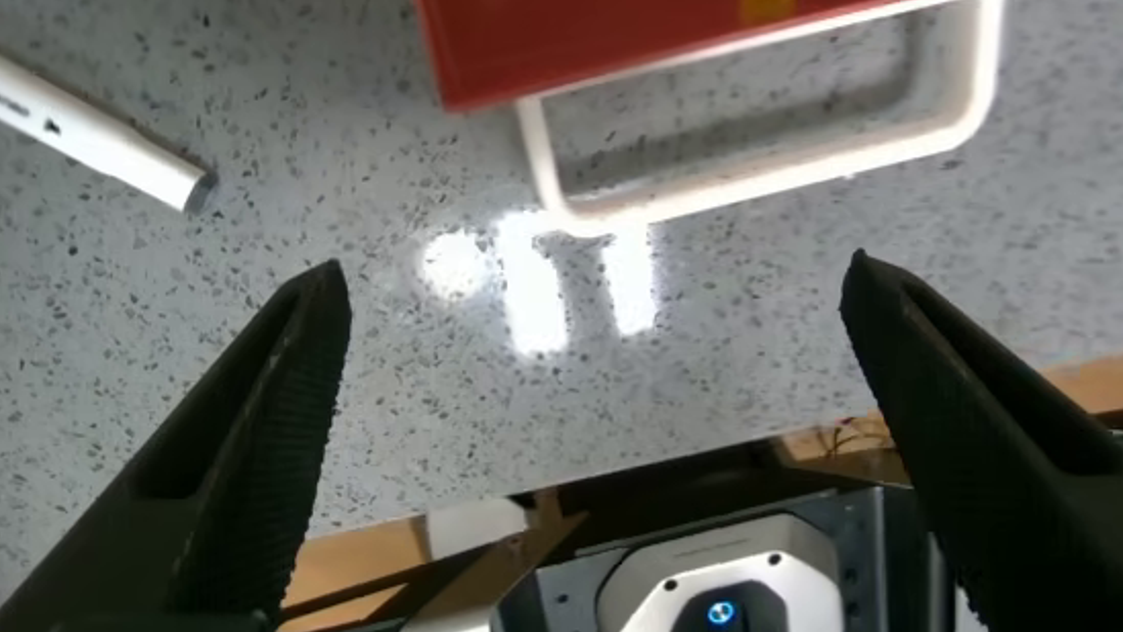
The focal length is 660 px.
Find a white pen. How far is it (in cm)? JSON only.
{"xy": [54, 109], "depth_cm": 19.3}
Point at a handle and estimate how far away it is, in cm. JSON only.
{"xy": [761, 166], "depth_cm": 21.2}
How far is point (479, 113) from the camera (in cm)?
22.3
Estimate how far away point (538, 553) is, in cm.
37.3
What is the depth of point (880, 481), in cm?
37.8
